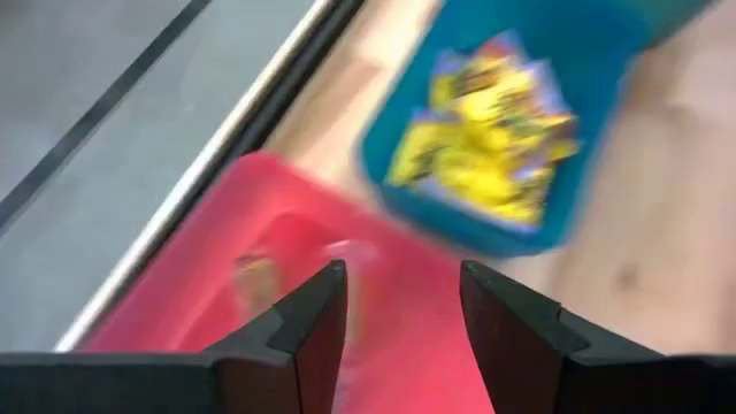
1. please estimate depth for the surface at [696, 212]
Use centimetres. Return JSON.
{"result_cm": 26.2}
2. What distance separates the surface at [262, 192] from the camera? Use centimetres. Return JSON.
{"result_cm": 25.3}
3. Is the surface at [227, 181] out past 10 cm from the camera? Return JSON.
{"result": true}
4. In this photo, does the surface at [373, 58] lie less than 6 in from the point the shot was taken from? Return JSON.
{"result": false}
